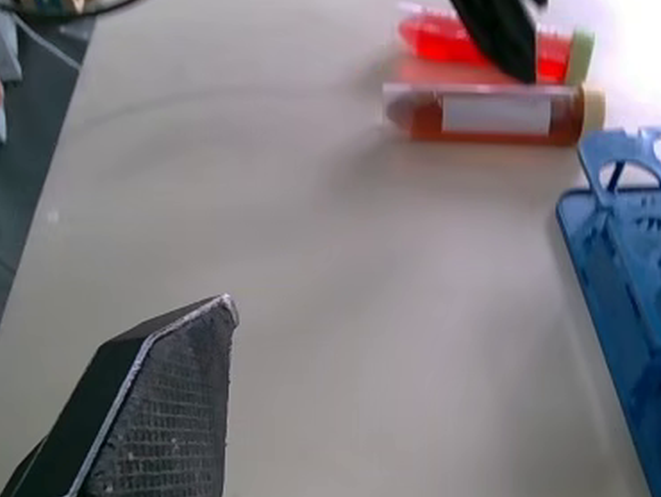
Input: What distance separates the surface at <606, 413> from the camera?
A) 41.8 centimetres
B) 17.2 centimetres
C) 65.2 centimetres
D) 26.9 centimetres
Output: D)
Input: is the surface at <177, 109> nearer to camera compared to the surface at <594, 295>
A) No
B) Yes
Output: A)
Input: Where along the depth axis is the surface at <374, 72>, counting from the camera?
A) 25.5 centimetres
B) 16.2 centimetres
C) 10.2 centimetres
D) 40.3 centimetres
Output: D)
